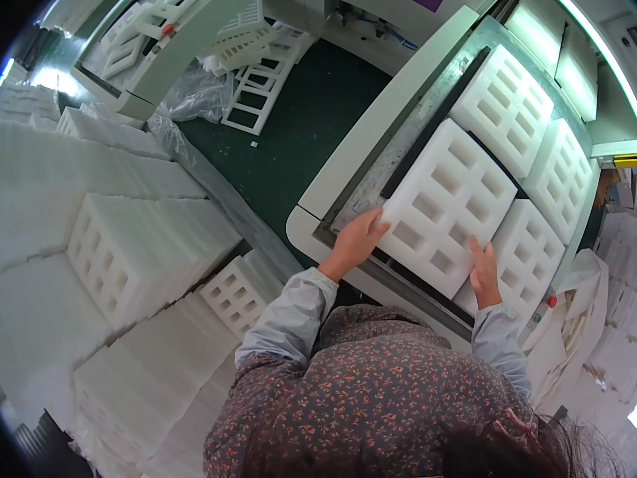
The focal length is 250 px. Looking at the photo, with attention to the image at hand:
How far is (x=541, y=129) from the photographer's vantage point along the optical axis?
0.388 metres

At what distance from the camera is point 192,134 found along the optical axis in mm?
1294

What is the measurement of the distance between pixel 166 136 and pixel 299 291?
1393 millimetres

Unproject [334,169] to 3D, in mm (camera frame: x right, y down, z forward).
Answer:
(32, -141, 487)

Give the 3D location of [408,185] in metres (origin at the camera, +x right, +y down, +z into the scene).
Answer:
(0.175, -0.107, 0.453)

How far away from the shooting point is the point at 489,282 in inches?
14.83

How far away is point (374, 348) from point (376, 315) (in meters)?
0.223

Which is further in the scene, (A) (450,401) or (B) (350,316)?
(B) (350,316)

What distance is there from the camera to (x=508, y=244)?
44.0cm

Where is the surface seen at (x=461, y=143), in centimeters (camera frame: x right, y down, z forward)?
(28.4, -19.7, 40.5)

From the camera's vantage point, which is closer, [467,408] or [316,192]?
[467,408]

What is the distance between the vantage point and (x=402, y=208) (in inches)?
17.20

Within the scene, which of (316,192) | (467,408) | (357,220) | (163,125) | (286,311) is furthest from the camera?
(163,125)

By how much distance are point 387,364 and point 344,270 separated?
0.690ft

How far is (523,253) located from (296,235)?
1.770 ft

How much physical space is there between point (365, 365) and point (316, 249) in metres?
0.307

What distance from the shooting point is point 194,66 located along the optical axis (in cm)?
119.2

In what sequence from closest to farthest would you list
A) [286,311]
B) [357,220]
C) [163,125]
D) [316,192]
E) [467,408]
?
[467,408]
[286,311]
[357,220]
[316,192]
[163,125]

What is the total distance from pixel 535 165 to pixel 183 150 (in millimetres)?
1536

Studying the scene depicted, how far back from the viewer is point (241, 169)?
1.312m

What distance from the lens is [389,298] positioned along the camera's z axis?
510mm

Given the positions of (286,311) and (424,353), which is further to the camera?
(286,311)

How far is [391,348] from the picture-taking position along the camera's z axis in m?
0.229
